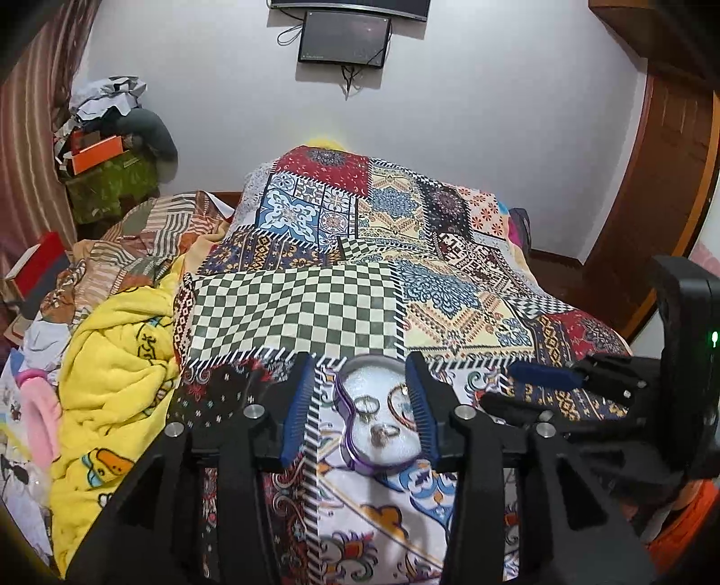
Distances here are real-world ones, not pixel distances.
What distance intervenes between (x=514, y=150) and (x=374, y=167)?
112.3 cm

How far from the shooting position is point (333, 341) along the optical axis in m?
0.272

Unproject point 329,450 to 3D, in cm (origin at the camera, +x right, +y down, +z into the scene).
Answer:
(-2.5, 12.8, 19.4)

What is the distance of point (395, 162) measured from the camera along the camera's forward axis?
1.366 meters

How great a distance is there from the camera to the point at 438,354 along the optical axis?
0.280 m

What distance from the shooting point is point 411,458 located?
171 mm

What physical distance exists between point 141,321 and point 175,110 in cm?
141.9

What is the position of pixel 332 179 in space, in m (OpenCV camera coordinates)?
(-0.071, -0.270, 0.637)

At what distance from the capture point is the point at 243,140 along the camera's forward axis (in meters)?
1.213

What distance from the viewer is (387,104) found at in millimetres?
1154

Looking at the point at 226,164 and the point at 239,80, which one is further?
the point at 226,164

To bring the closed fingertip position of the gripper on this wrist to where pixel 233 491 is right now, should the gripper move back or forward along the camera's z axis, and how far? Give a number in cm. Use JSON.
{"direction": "back", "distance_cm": 8.5}

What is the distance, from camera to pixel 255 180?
59.0cm

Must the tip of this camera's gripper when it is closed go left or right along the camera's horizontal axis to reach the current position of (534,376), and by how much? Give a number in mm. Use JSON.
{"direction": "right", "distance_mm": 118}

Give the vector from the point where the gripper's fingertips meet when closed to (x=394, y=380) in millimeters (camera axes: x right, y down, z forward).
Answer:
(29, 44, 103)

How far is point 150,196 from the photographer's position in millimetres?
1190

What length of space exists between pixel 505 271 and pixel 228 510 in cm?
70.3

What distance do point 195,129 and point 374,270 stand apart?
4.815ft

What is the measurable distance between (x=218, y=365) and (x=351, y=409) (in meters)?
0.148

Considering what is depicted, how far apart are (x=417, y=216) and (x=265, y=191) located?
1.189ft

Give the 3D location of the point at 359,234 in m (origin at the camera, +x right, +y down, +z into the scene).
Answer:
(-0.004, -0.119, 0.578)

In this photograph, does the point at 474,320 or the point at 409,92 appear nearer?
the point at 474,320

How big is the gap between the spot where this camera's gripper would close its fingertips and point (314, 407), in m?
0.122

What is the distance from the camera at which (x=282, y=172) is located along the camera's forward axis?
57.4cm

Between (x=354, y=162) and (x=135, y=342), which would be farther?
(x=354, y=162)

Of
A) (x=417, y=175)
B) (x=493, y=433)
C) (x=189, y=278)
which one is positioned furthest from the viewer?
(x=417, y=175)

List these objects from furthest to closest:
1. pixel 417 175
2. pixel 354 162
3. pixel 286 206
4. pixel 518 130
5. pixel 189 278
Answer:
pixel 518 130 → pixel 417 175 → pixel 354 162 → pixel 286 206 → pixel 189 278
